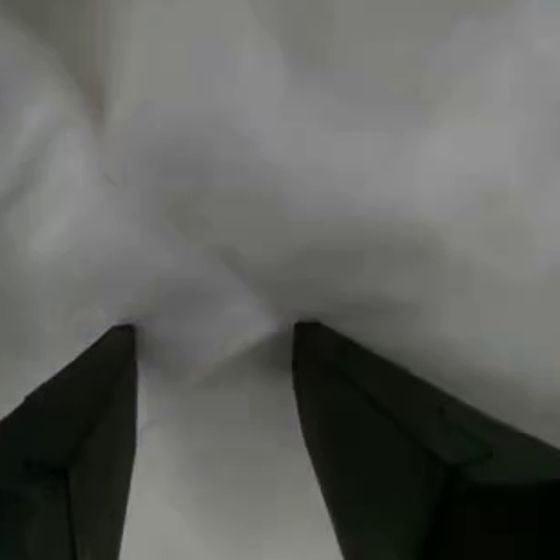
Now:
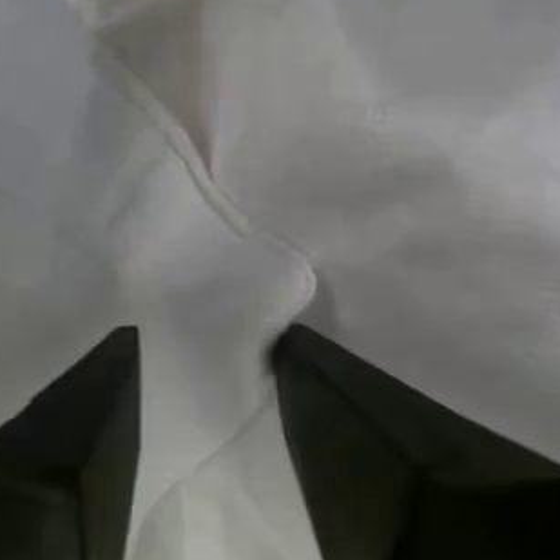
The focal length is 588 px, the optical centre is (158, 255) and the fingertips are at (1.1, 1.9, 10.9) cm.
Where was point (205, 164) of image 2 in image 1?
[98, 125]
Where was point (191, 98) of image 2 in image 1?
[86, 58]
